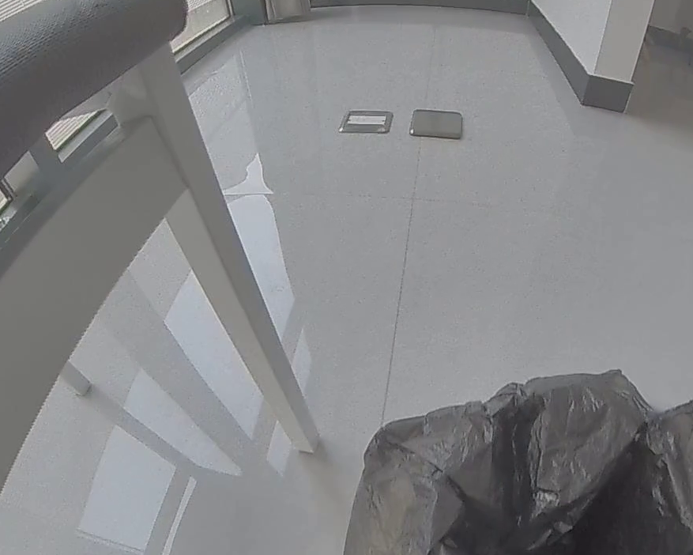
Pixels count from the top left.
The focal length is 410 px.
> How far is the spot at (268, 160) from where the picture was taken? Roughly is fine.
93 centimetres
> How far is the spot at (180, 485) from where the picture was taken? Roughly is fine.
44 centimetres
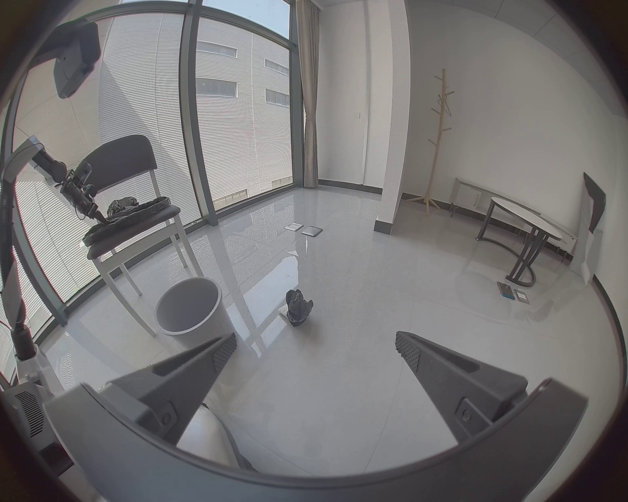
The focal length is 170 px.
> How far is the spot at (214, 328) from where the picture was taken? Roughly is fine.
42 centimetres
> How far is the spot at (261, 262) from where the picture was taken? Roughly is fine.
97 centimetres
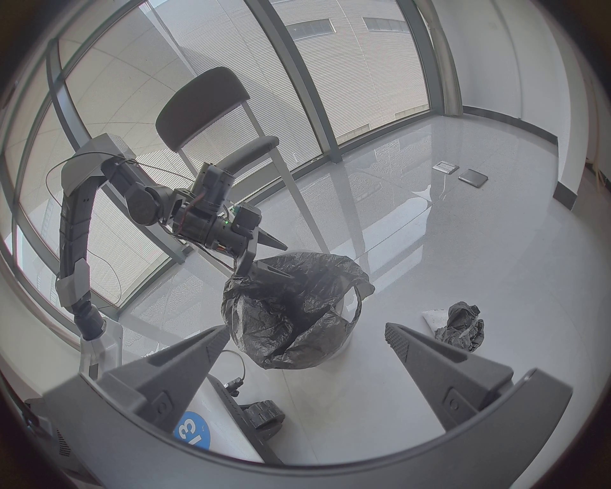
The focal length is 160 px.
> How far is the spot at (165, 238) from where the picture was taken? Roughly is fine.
109 centimetres
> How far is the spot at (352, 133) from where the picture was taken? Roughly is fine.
121 centimetres
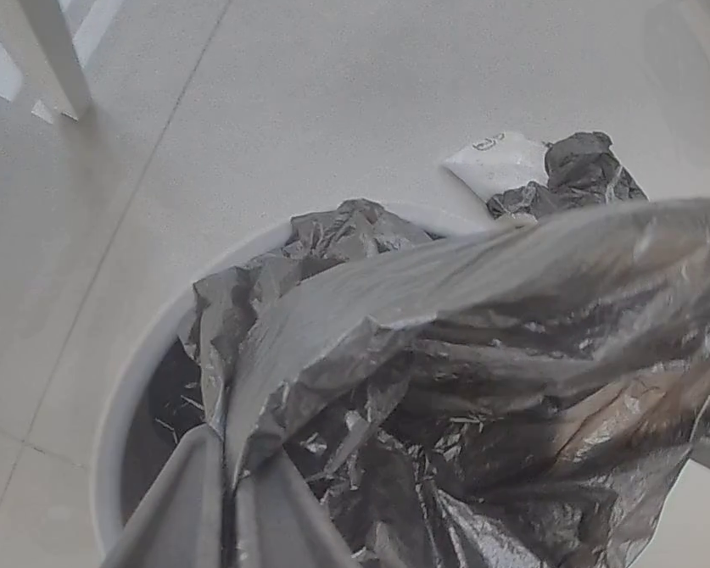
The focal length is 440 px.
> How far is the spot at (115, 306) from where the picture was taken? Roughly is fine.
35 centimetres
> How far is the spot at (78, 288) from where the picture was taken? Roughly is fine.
33 centimetres
